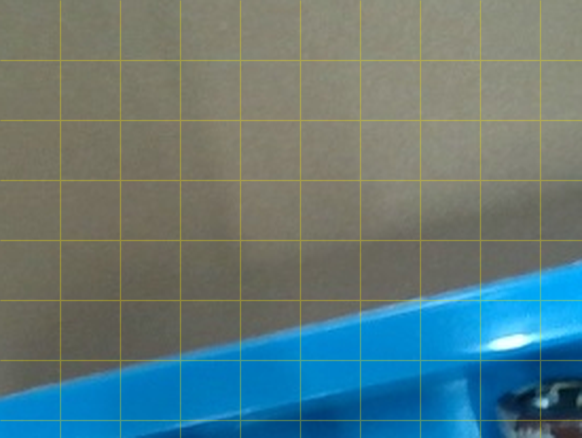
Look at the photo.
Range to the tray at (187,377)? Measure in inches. Approx. 6.2 in
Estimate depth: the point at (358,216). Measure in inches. Approx. 7.4 in
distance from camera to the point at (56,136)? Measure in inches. Approx. 7.4 in
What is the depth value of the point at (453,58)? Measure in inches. Approx. 7.3 in
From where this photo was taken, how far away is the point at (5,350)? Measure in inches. Approx. 7.6 in
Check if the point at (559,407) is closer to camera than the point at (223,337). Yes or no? Yes
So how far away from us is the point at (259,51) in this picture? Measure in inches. Approx. 7.3 in
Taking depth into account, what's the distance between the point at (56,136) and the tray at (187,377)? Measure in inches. Approx. 2.6 in
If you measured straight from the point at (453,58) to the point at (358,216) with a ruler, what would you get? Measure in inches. Approx. 1.5 in
